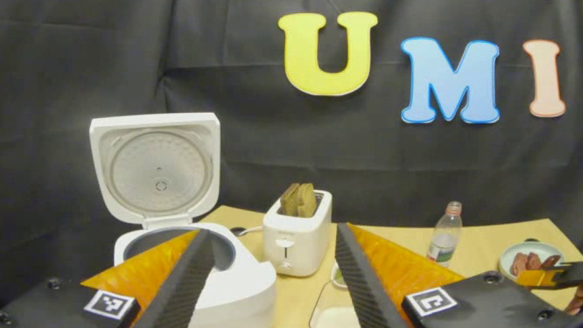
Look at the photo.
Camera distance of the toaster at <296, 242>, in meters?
0.626 meters
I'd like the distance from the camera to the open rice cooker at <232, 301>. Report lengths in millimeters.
336 millimeters
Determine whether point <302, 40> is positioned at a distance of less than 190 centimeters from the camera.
Yes
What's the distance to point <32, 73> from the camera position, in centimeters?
56.9 centimeters
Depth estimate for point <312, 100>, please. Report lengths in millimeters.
954 millimeters
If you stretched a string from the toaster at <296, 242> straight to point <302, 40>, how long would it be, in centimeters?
75.3 centimeters
